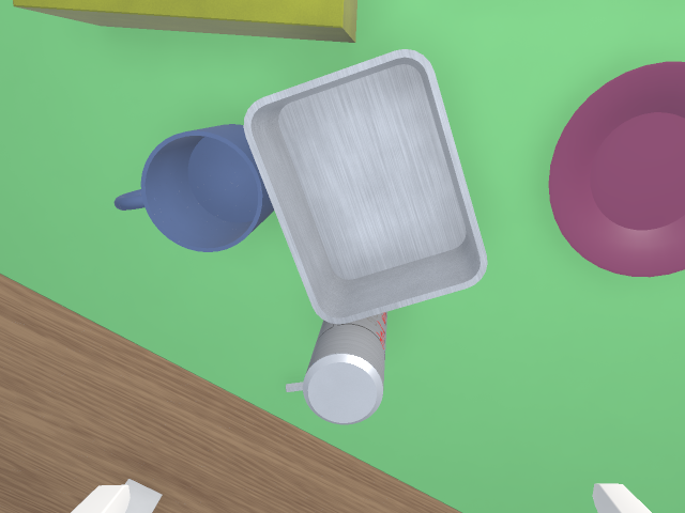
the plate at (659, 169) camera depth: 40.9 cm
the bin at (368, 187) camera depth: 43.8 cm
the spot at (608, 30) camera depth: 38.8 cm
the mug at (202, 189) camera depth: 45.2 cm
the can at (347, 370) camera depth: 34.3 cm
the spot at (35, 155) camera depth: 46.3 cm
